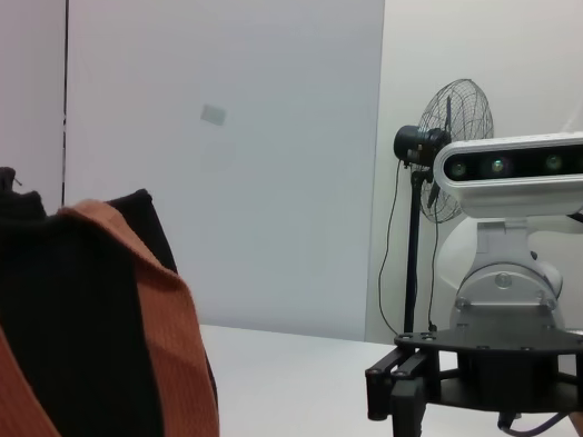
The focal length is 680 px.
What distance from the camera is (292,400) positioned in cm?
61.1

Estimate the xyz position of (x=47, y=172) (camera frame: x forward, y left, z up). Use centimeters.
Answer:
(85.1, 30.6, 5.7)

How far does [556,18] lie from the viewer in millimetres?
2350

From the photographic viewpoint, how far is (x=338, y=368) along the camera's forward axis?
0.705 meters

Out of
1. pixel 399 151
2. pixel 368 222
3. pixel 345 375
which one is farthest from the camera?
pixel 399 151

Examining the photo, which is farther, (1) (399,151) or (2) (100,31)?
(1) (399,151)

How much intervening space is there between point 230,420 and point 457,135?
209.6 cm

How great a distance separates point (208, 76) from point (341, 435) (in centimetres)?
47.6

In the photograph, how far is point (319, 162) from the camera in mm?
817

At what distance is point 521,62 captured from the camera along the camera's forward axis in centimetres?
239.3

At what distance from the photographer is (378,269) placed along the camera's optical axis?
274.5cm

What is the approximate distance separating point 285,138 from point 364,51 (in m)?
0.138

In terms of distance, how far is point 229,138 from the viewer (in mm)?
835

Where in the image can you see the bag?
[46, 320]

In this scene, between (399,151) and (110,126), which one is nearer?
(110,126)

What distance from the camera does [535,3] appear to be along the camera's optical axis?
2362 millimetres

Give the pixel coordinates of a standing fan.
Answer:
[451, 130]

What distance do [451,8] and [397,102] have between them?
1.236ft

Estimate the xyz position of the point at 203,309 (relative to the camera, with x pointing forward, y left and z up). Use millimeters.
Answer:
(861, 112, -116)
